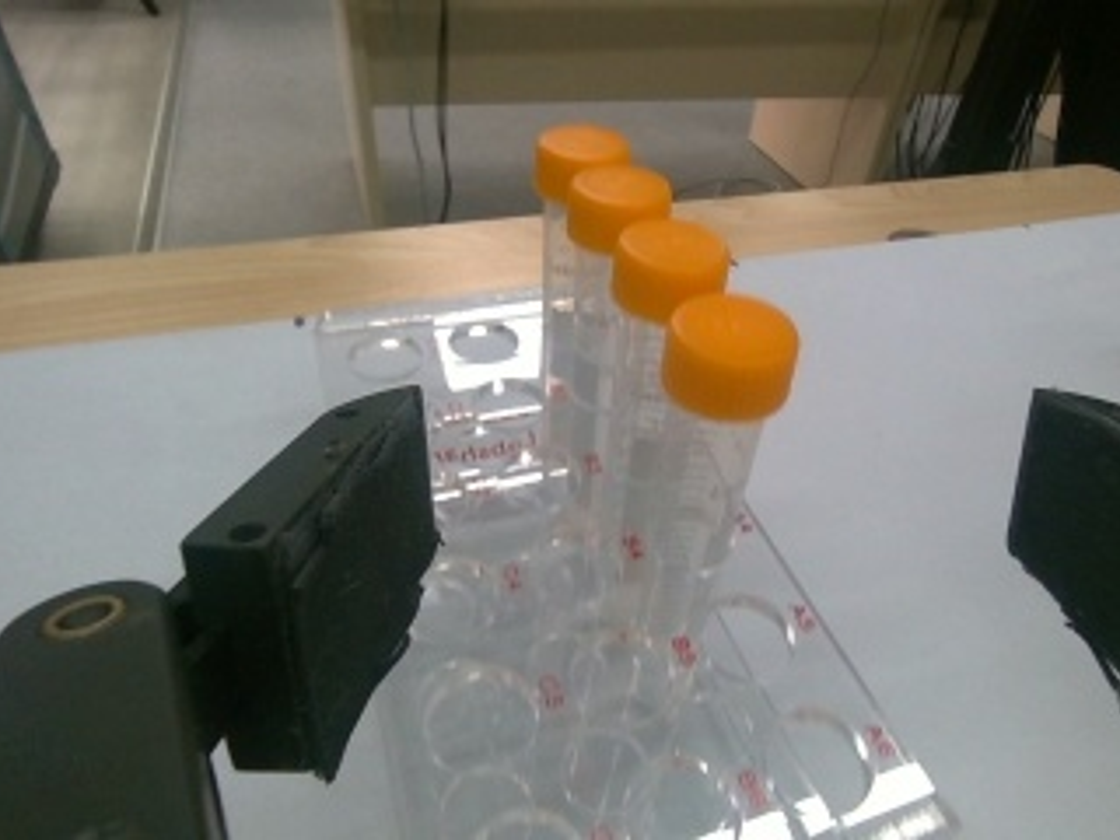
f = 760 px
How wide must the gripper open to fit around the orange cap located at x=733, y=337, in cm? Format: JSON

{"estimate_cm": 1.9}

